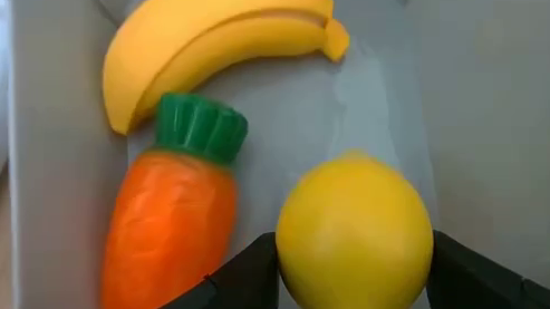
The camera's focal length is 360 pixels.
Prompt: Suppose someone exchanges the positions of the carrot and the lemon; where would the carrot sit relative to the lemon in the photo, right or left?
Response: right

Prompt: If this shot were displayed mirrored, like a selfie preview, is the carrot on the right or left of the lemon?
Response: right

